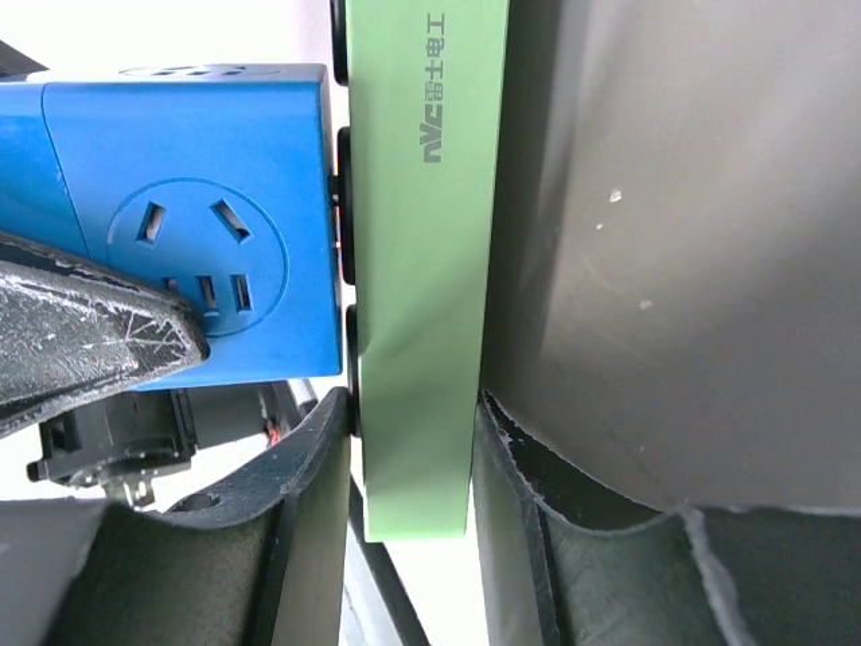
Question: Would a person facing the camera see the green socket strip seen at <425, 59> to the left of the blue cube socket seen at <175, 175>?
A: no
B: yes
Answer: B

Question: If this photo were flipped left-to-right, would the green socket strip seen at <425, 59> appear to the right or left of the blue cube socket seen at <175, 175>?
A: right
B: left
Answer: B

